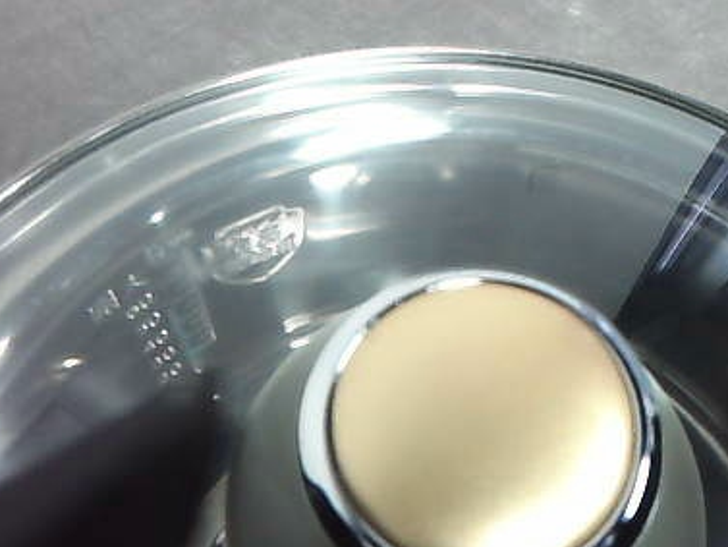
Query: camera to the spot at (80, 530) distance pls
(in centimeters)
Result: Depth: 10.0 cm.
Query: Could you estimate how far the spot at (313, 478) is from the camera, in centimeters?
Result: The camera is 11.5 cm from the spot at (313, 478).
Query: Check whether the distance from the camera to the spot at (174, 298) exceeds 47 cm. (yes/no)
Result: No
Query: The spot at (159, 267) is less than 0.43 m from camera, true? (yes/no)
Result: Yes
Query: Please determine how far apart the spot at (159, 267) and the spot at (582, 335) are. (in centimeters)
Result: Roughly 11.6 cm.
